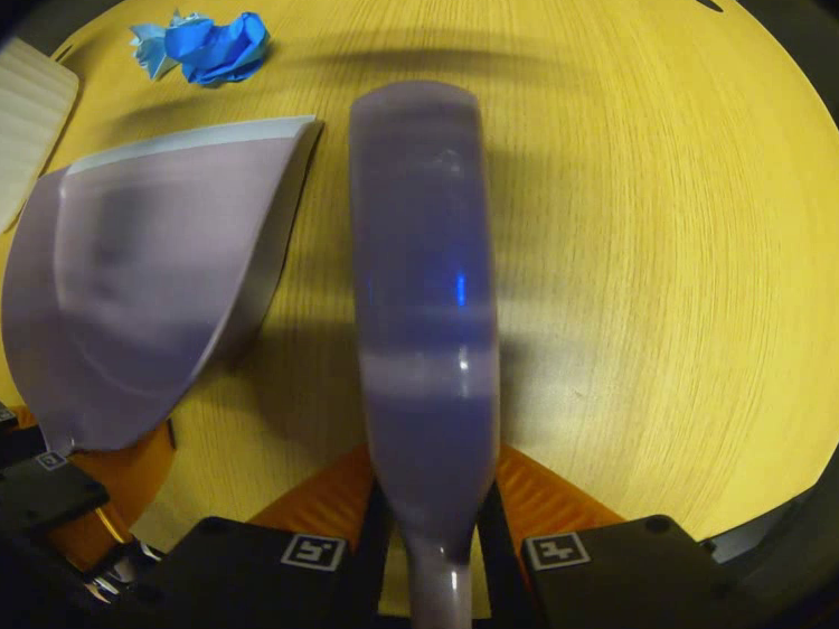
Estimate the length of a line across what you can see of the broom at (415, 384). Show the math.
Physical size ≈ 3.6 cm
Endpoints: (362, 389), (499, 377)
Size in pixels = sqrt((499 - 362)^2 + (389 - 377)^2) = 138 px
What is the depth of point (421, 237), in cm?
8.4
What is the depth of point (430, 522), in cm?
8.8
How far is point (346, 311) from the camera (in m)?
0.137
